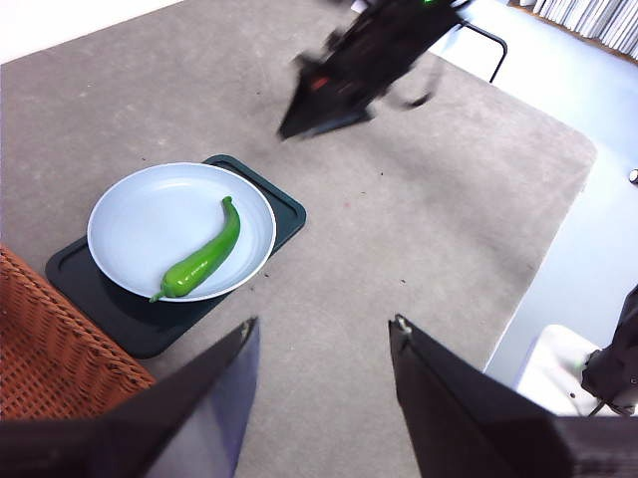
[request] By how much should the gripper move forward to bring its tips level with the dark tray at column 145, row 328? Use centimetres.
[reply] Around 28.2 centimetres forward.
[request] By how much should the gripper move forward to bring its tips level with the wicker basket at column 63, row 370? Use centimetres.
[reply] Around 22.6 centimetres forward.
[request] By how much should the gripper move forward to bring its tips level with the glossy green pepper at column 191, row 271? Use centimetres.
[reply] Around 31.5 centimetres forward.
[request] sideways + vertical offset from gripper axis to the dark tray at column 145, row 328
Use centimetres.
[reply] To line the gripper up with the dark tray at column 145, row 328 in its own frame, it should move 18.2 centimetres to the left and 17.2 centimetres down.
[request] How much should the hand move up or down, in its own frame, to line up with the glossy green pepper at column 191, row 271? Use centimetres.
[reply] For the arm to point straight at the glossy green pepper at column 191, row 271, its up/down shift in the tool frame is 12.4 centimetres down.
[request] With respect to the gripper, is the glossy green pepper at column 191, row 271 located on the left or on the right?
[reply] Hmm, left.
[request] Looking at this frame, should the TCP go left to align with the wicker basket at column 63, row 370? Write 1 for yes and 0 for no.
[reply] 1
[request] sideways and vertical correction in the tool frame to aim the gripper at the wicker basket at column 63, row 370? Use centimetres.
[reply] The sideways and vertical offset from the gripper's axis to the wicker basket at column 63, row 370 is 23.6 centimetres to the left and 18.2 centimetres down.
